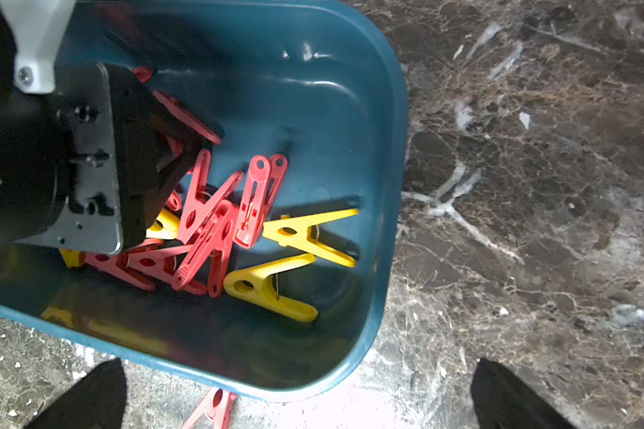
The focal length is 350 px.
So in this frame, is the gripper off to the left or the right of the shallow teal-blue plastic storage box near x=282, y=68?
right
Should the gripper move right or left so that it ends up closer to the red clothespin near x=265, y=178?
left
would the gripper's fingertips end up beyond the red clothespin after going 2.4 inches forward? Reply YES or NO.
NO
Which direction on screen, down or up, brings the shallow teal-blue plastic storage box near x=282, y=68 to the red clothespin?
down
